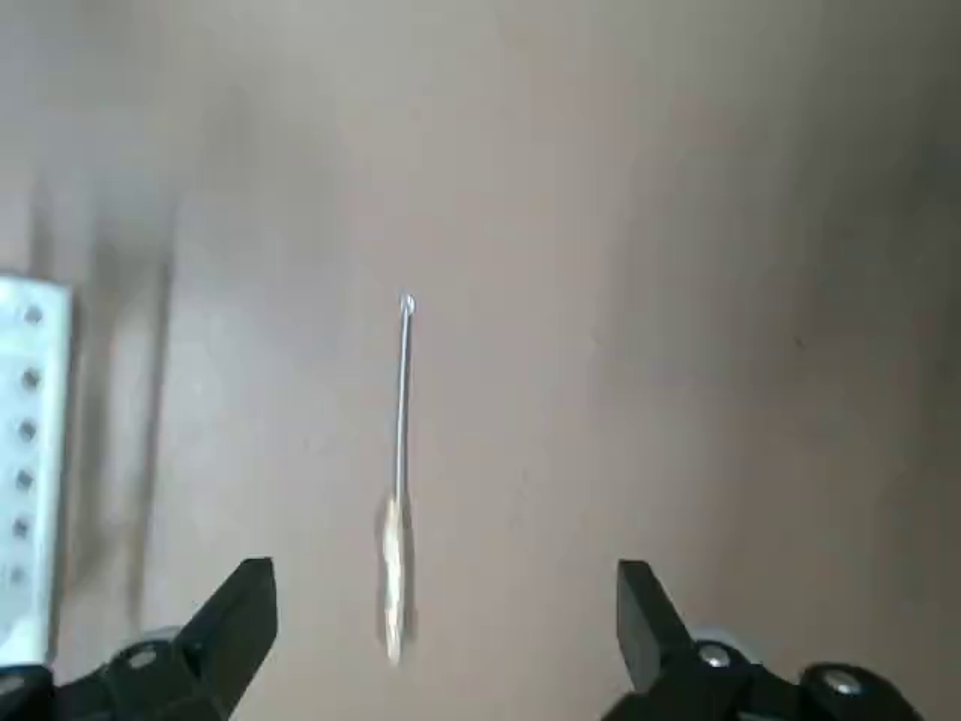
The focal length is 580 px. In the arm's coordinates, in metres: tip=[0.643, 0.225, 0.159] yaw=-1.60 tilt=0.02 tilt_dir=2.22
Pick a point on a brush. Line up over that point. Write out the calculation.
Brush: at (403, 452)
Spot straight below the gripper: (471, 431)
Error right in the image ≈ -0.036 m
Error up in the image ≈ -0.011 m
Image right, in the arm's axes = (cos(yaw), sin(yaw)) = (cos(-1.60), sin(-1.60)) = (-0.029, -1.000)
Image up, in the arm's axes = (-sin(yaw), cos(yaw)) = (1.000, -0.029)
Move = error right * image right + error up * image up = -0.036 * (-0.029, -1.000) + (-0.011) * (1.000, -0.029) = (-0.010, 0.036) m
New position = tip + move = (0.643, 0.225) + (-0.010, 0.036) = (0.633, 0.261) m
Length of the move = sqrt((-0.010)^2 + 0.036^2) = 0.037 m
Lined up to begin with (within 0.02 m)? 0.037 >= 0.02, so no
